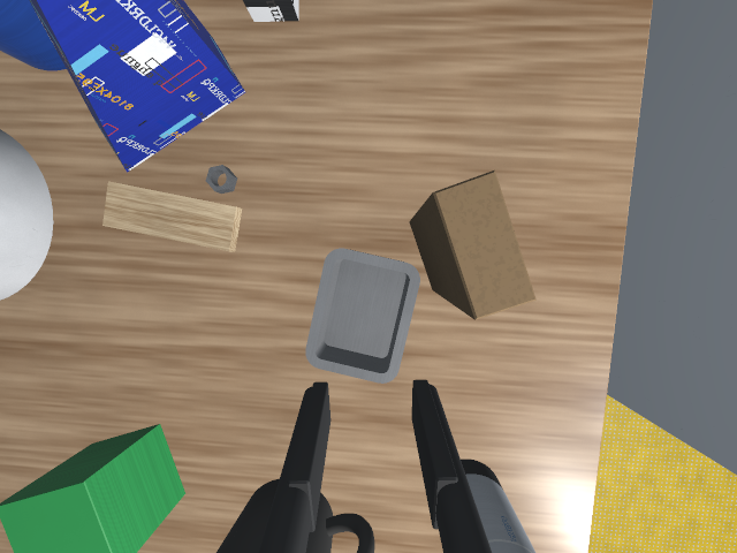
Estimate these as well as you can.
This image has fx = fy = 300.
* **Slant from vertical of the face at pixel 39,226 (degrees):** 1
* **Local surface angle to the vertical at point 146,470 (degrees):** 0
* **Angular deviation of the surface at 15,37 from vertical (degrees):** 2
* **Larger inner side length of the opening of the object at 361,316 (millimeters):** 62
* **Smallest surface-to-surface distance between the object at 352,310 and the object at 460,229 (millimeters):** 8
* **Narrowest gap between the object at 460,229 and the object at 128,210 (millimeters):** 117
